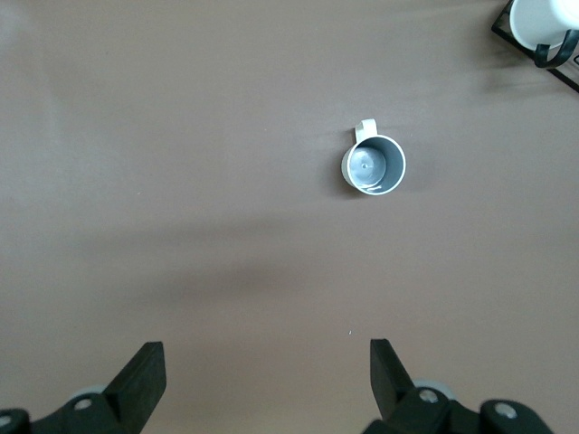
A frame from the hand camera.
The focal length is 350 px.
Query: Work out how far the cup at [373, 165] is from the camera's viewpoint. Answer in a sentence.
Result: In this image, the depth of the cup at [373, 165] is roughly 22.8 inches.
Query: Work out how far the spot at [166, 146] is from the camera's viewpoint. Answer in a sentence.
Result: In this image, the depth of the spot at [166, 146] is roughly 23.2 inches.
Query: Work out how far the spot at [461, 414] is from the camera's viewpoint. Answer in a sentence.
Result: In this image, the depth of the spot at [461, 414] is roughly 4.0 inches.
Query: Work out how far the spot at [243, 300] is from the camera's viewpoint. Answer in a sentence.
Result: In this image, the depth of the spot at [243, 300] is roughly 24.5 inches.
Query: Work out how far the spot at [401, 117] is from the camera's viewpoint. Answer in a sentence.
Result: In this image, the depth of the spot at [401, 117] is roughly 22.7 inches.
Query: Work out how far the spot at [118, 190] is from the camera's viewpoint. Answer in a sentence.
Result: In this image, the depth of the spot at [118, 190] is roughly 23.7 inches.
